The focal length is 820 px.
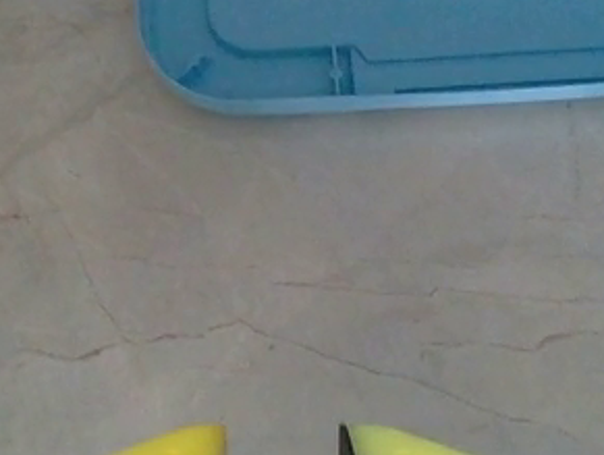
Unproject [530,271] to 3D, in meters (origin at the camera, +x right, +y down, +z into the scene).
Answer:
(0.071, 0.013, 0.257)

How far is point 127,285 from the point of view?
0.26 metres

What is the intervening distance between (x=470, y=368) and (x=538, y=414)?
0.02m

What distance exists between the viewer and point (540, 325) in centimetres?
25.2

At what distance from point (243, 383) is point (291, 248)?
4.4cm

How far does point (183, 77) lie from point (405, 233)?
0.09 meters

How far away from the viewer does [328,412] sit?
0.24 meters

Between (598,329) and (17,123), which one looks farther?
(17,123)

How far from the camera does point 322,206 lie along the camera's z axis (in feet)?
0.87

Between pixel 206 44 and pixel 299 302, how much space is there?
0.10 m

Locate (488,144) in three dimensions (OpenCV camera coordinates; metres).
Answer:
(0.062, -0.028, 0.271)

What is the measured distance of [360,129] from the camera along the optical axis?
0.27 metres

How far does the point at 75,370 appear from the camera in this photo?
250 millimetres

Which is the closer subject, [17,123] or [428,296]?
[428,296]

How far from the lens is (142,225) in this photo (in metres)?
0.27

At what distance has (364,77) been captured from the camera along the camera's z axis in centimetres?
27.4

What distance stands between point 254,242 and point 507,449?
97mm

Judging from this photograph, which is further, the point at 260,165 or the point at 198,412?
the point at 260,165

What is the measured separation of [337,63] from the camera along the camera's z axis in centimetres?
27.5

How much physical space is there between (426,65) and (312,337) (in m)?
0.10

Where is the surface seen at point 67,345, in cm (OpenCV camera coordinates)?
(-7.2, 3.6, 25.3)
